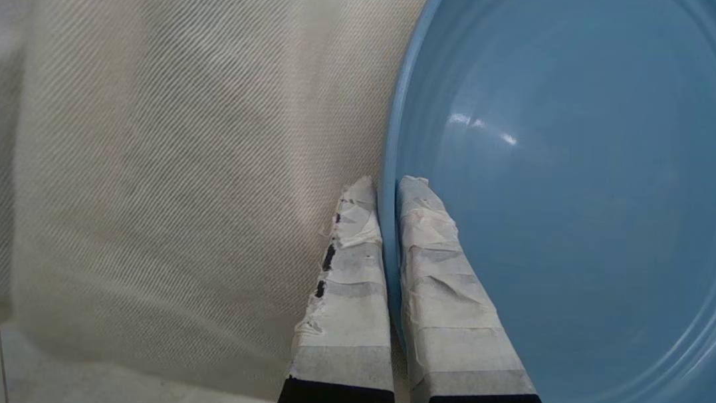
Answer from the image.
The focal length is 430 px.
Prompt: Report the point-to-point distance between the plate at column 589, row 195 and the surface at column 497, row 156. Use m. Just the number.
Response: 0.054

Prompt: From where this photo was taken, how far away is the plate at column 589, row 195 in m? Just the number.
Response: 0.199

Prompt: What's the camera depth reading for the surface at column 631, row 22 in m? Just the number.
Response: 0.187

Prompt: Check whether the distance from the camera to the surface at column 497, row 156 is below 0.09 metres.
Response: Nope.

